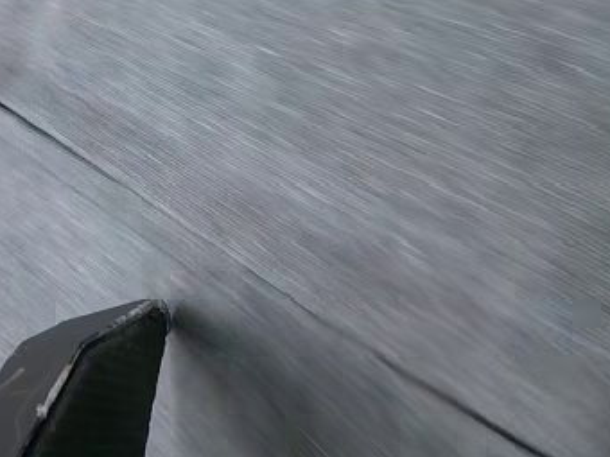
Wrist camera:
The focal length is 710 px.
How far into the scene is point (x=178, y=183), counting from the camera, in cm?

Roughly 10.8 cm

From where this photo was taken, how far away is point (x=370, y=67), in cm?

Roughly 9.1 cm

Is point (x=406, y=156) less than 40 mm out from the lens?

No

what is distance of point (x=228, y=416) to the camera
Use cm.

Roughly 9.7 cm

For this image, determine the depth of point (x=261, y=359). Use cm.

Roughly 9.4 cm

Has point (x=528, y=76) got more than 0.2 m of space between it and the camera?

No

